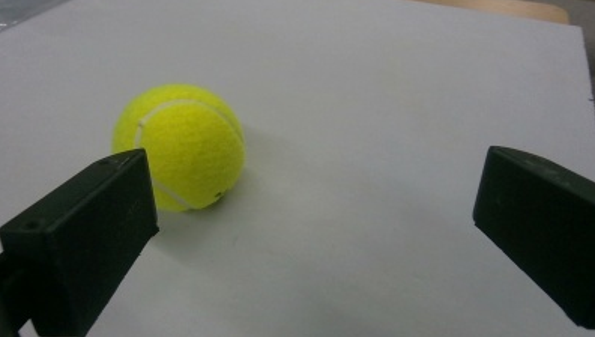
How far back from the lens is the spot at pixel (353, 56)?
A: 29.0 cm B: 110.7 cm C: 56.6 cm
Answer:
A
Which object lies further away from the lens, the spot at pixel (262, 303) or the spot at pixel (36, 106)?
A: the spot at pixel (36, 106) B: the spot at pixel (262, 303)
Answer:
A
Estimate the distance from the camera to the spot at pixel (206, 157).
A: 4.1 cm B: 28.2 cm C: 7.7 cm D: 14.8 cm
Answer:
D
How far away from the viewer does the spot at pixel (469, 74) sit?
A: 17.0 cm B: 40.5 cm C: 62.4 cm D: 26.2 cm
Answer:
D
Where along the depth axis is the spot at pixel (157, 181), counting from the camera?
A: 14.5 cm B: 2.6 cm C: 4.6 cm D: 8.2 cm
Answer:
A
